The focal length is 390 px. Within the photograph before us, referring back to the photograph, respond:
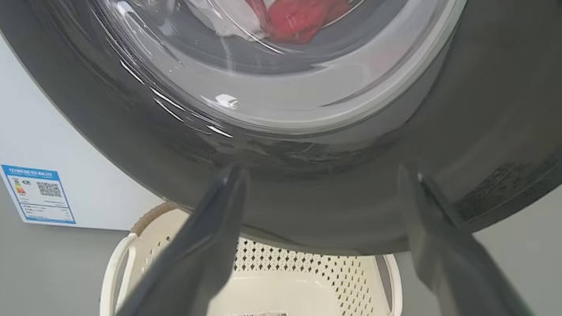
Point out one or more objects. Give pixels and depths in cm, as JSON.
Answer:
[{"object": "basket", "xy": [307, 279], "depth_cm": 61.2}]

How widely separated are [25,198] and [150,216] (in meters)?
0.22

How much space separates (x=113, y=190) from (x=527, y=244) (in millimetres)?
747

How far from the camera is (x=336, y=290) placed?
58.8cm

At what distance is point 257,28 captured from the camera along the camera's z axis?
466 millimetres

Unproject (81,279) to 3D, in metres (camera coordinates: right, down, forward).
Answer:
(-0.283, 0.176, 0.591)

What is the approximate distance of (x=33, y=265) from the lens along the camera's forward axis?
1.972ft

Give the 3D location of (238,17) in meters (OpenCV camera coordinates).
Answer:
(-0.050, -0.168, 0.463)

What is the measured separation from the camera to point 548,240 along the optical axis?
0.74 m

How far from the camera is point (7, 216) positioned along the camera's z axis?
2.154 feet

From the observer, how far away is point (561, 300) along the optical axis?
0.64m

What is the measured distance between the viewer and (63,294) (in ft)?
1.88

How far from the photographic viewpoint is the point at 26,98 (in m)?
0.46
